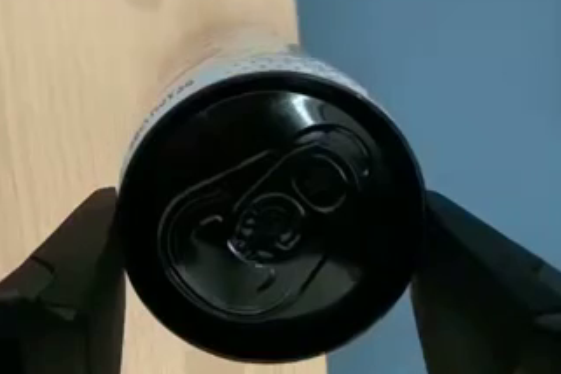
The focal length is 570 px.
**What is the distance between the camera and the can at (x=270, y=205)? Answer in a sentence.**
The depth of the can at (x=270, y=205) is 9.7 cm.

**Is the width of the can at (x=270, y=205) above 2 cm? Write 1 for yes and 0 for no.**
1

